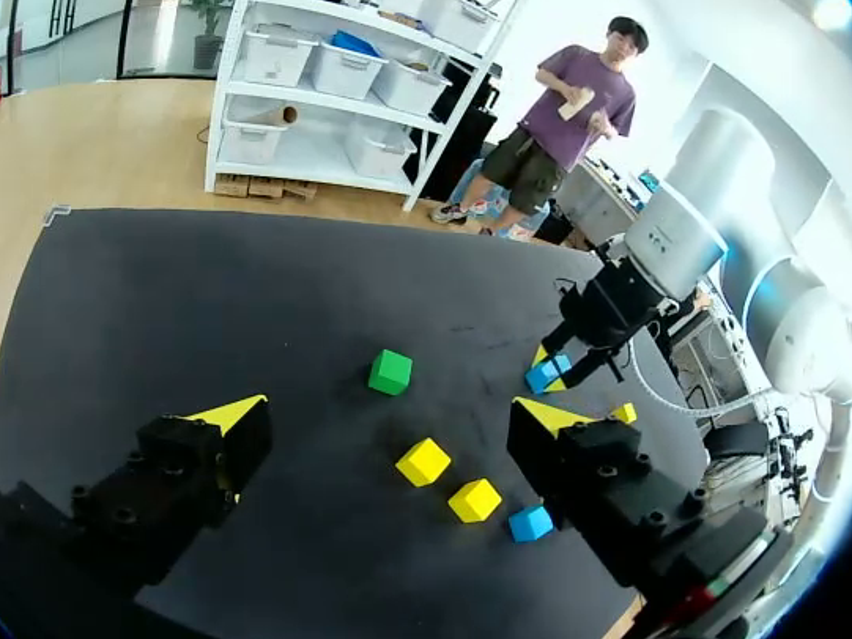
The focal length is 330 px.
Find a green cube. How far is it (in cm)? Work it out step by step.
Pixel: (391, 370)
Endpoints: (383, 394), (397, 352)
Size in the image = sqrt((397 - 383)**2 + (394 - 352)**2) = 44 px
Physical size ~ 4.2 cm
Depth = focal length * physical size / size in the image = 330 * 4.2 / 44 = 31.5 cm
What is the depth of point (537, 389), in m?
0.377
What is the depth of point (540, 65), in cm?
120.8
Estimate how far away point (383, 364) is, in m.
0.295
